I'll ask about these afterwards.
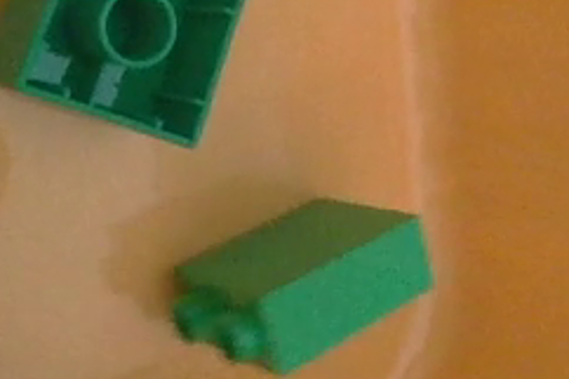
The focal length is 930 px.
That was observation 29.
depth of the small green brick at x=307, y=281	160 mm
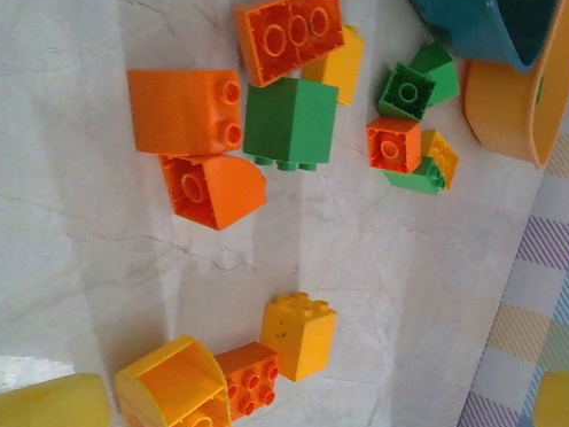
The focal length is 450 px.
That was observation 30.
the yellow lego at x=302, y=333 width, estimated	43 mm
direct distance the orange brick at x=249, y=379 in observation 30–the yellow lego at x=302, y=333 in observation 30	38 mm
